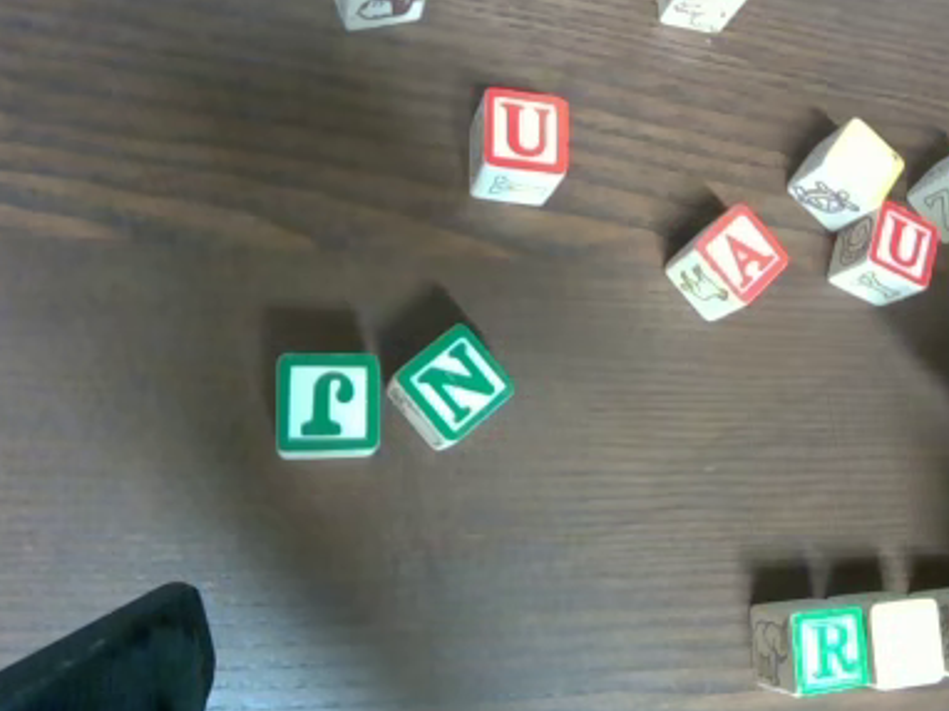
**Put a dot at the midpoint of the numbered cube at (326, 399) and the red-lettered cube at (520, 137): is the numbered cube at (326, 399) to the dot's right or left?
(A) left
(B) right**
A

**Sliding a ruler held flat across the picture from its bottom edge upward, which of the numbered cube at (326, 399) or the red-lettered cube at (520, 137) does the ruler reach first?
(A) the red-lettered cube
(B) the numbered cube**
B

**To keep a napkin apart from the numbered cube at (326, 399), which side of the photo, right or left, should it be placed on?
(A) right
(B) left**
A

